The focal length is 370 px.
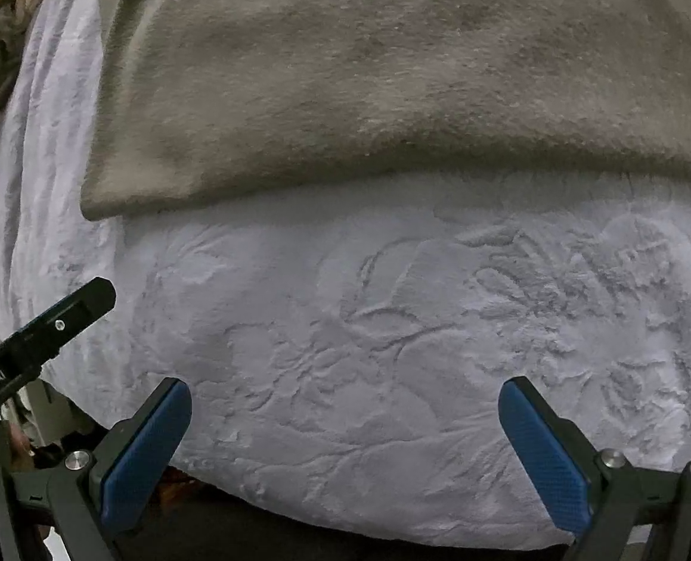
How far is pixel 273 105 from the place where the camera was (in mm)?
146

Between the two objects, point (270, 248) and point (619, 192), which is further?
point (270, 248)

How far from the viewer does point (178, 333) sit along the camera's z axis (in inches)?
8.31

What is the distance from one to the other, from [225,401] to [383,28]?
8.34 inches

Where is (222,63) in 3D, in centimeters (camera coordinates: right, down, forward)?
(-6.1, -10.8, 15.2)

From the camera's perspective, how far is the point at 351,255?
0.16 metres

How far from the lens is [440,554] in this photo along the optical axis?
188mm

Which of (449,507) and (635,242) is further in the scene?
(449,507)

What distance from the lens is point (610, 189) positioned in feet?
0.40

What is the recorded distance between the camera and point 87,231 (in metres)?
0.24

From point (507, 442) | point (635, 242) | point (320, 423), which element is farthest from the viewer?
point (320, 423)

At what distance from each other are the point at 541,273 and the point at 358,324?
8.4cm

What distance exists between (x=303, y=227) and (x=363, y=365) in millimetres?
70

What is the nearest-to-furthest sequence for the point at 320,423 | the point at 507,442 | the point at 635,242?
the point at 635,242, the point at 507,442, the point at 320,423

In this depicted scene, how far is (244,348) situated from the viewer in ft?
0.63

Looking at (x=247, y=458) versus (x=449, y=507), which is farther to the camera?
(x=247, y=458)

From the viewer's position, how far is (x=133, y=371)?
0.780ft

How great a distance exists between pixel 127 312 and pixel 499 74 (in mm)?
265

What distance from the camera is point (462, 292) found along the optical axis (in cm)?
14.9

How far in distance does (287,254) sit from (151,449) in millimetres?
113

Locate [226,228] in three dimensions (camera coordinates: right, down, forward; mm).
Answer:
(-63, -27, 187)

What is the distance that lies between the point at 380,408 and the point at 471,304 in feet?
0.22

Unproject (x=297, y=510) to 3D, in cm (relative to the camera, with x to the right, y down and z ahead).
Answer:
(-3.1, 15.1, 20.5)
